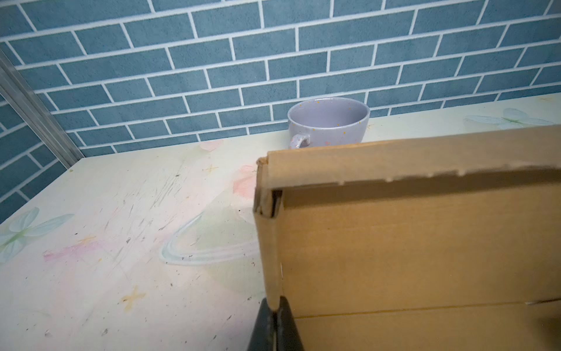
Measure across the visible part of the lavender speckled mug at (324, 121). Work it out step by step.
True size ≈ 10.8 cm
Endpoints: (289, 124), (368, 118)
Size in the image = sqrt((368 - 289)^2 + (124 - 118)^2) = 79 px
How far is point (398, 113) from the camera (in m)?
0.480
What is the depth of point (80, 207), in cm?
32.8
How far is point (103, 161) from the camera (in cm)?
44.5
